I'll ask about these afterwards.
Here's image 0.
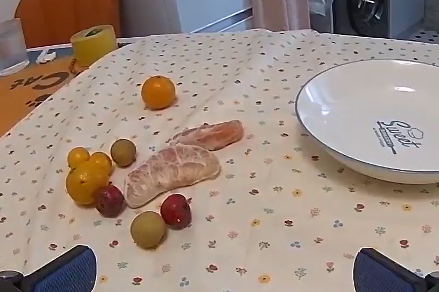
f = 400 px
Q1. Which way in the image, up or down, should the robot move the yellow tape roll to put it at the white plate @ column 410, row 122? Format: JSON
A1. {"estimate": "down"}

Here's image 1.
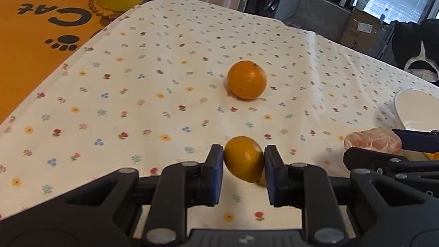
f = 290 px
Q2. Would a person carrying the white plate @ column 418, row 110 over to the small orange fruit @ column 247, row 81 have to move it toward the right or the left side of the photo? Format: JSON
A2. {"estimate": "left"}

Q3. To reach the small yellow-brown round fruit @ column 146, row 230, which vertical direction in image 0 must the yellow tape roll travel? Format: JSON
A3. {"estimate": "down"}

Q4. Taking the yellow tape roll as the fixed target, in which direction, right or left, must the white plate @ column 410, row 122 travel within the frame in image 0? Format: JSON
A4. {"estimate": "left"}

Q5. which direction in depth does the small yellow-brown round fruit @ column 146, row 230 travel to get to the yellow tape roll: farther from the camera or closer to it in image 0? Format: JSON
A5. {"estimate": "farther"}

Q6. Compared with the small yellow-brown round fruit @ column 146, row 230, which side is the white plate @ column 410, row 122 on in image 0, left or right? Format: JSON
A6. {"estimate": "right"}

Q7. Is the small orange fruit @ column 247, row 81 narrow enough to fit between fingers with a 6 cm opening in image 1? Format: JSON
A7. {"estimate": true}

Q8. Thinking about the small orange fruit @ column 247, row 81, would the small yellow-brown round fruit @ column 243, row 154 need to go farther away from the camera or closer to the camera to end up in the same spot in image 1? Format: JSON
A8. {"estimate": "farther"}

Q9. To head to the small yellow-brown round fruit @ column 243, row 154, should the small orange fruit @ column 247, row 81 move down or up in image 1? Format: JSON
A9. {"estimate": "down"}

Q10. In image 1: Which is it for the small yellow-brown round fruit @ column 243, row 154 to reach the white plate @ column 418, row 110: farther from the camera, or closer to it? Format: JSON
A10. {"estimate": "farther"}

